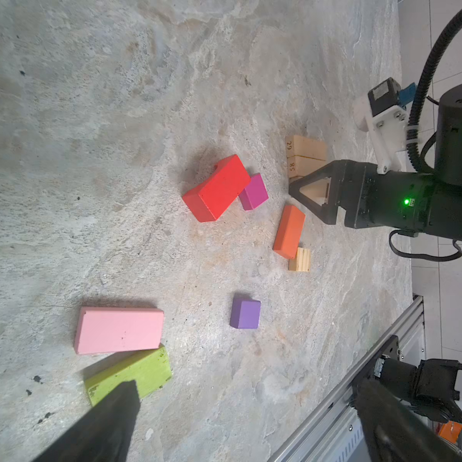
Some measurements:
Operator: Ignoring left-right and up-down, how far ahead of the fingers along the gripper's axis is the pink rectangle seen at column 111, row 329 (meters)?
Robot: 0.087 meters
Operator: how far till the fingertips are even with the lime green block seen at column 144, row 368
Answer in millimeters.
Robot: 86 millimeters
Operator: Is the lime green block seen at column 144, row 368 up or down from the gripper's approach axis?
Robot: Down
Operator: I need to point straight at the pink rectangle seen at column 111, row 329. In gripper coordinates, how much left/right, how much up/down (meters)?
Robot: 0.101 meters left, 0.051 meters down
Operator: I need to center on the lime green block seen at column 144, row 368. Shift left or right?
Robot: Left
